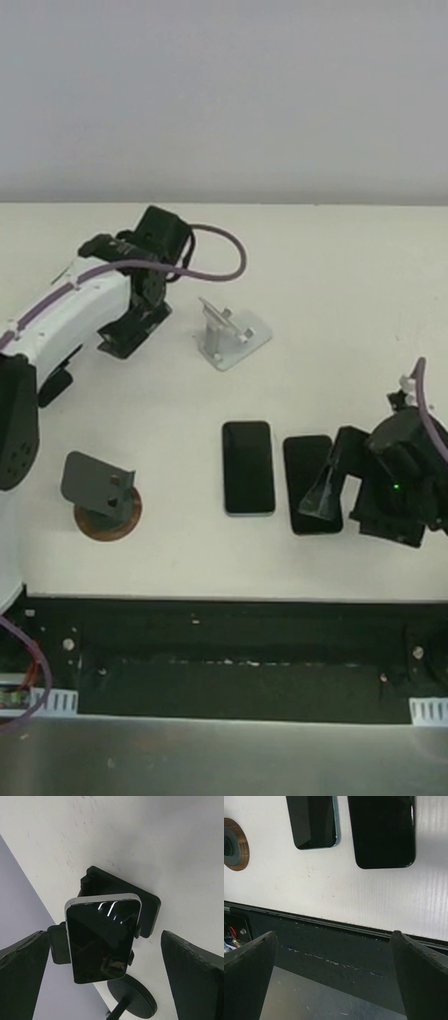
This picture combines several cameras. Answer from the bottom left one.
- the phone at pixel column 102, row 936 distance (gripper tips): 6.5cm
